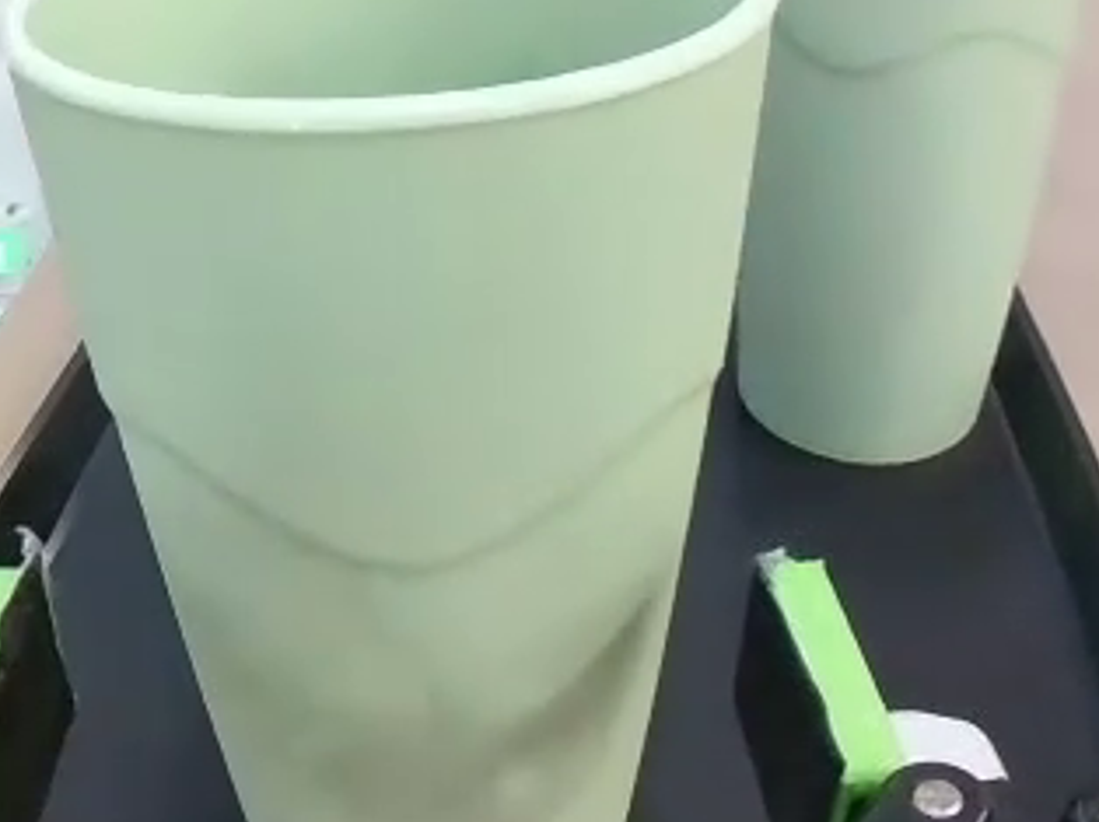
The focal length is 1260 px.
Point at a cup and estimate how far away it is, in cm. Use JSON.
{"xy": [397, 148], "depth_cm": 10.4}
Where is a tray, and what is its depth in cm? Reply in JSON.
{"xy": [988, 575], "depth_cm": 25.5}
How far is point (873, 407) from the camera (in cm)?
28.2
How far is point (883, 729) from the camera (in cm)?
10.3
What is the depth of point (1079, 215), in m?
0.395
